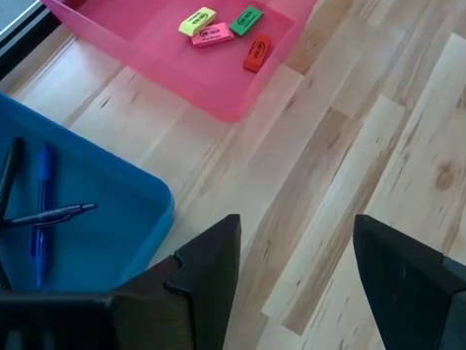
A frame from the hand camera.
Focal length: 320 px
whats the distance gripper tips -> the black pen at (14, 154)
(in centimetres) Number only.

33.6

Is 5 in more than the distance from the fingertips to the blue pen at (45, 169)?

no

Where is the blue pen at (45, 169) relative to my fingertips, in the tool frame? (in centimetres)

left 23.5, down 4.4, forward 19.6

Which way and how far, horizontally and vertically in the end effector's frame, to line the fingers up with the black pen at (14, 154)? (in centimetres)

left 26.7, down 3.1

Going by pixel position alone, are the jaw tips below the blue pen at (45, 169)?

yes

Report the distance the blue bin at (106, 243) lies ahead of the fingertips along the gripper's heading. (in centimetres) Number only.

16.5

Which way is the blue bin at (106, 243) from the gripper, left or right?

left

